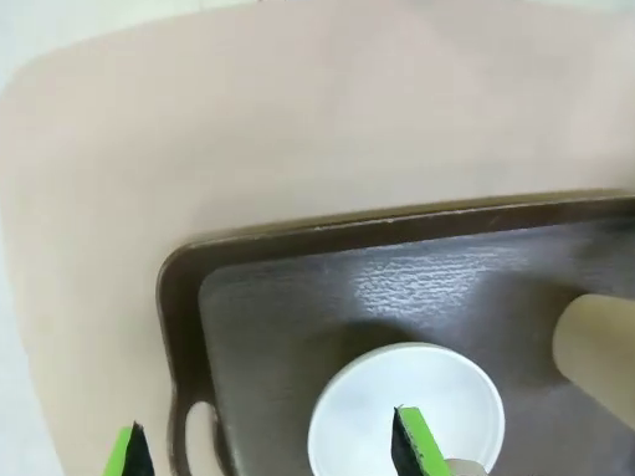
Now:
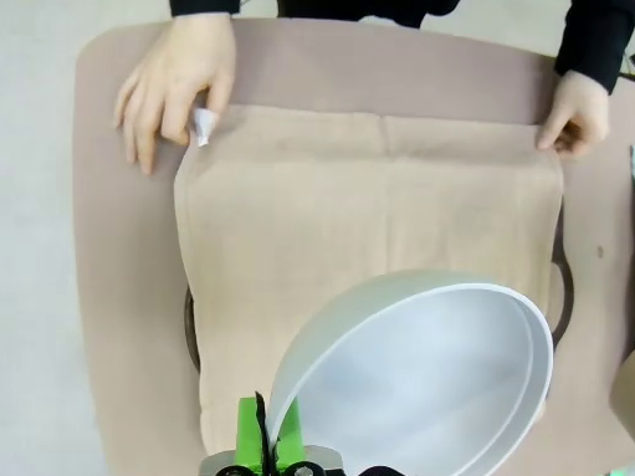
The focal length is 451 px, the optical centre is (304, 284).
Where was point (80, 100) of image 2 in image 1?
[3, 165]
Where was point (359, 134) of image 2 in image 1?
[405, 163]
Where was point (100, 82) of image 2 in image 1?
[24, 137]
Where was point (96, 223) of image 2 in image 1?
[46, 331]
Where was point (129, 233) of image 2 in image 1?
[89, 343]
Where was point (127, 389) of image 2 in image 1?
out of view
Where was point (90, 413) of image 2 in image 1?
hidden
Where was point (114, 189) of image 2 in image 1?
[61, 285]
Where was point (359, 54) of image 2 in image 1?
[390, 37]
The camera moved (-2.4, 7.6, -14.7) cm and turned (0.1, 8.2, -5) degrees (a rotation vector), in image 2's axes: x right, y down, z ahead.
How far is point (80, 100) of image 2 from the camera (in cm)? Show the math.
Match in image 1: (3, 165)
Lens distortion: too large to triangulate
Estimated depth: about 38.2 cm
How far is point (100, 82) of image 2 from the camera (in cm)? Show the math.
Match in image 1: (24, 137)
Lens distortion: too large to triangulate
Estimated depth: about 38.3 cm
